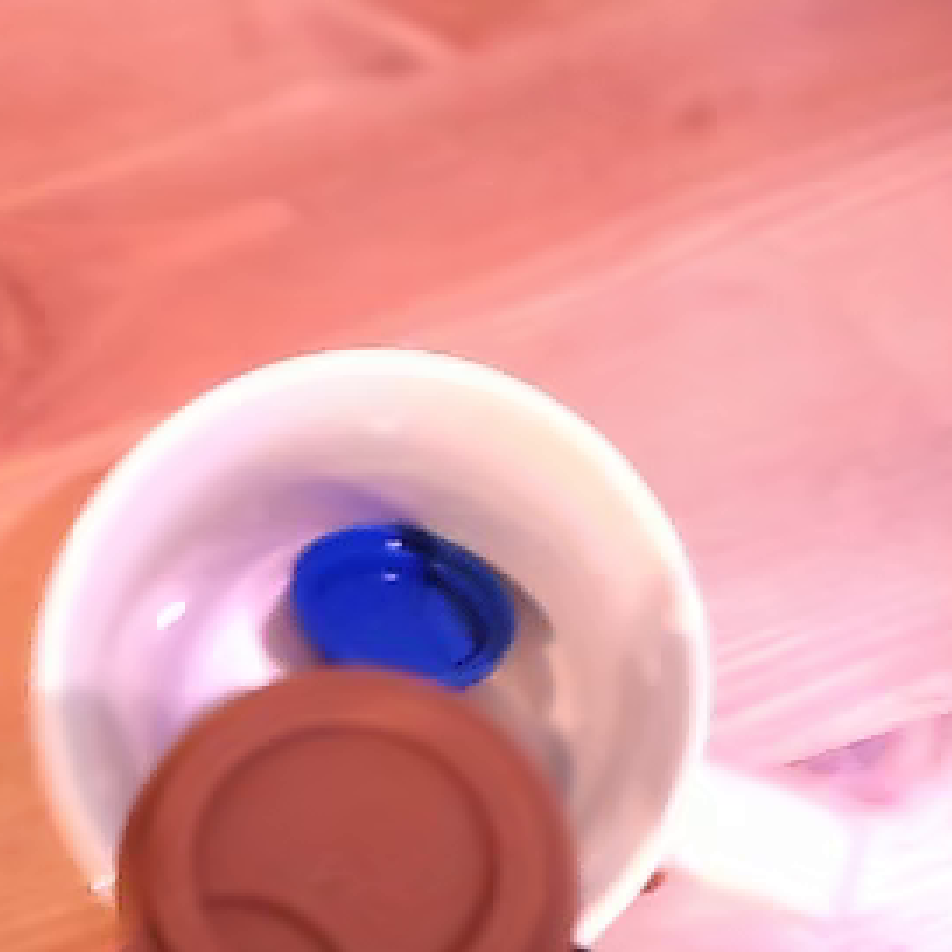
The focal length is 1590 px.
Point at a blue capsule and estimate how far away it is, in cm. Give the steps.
Position in the image: (397, 603)
Opposite edges: (291, 579), (518, 623)
Span in pixels = √((518 − 291)² + (623 − 579)²) = 231 px
Physical span ≈ 3.8 cm
Distance = focal length × physical span / span in pixels = 1590 × 3.8 / 231 = 26.2 cm
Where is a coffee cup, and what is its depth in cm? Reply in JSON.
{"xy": [197, 523], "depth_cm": 23.3}
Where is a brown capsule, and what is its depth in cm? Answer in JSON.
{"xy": [348, 894], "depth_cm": 9.2}
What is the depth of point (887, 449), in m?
0.278
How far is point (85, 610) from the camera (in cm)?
20.7
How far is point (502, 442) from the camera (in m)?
0.212
